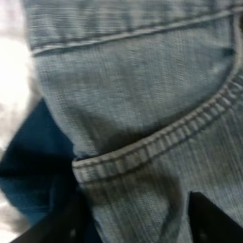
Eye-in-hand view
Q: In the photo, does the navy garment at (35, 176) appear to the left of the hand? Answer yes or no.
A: yes
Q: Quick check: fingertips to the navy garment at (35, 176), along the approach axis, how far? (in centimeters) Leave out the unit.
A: 0.5
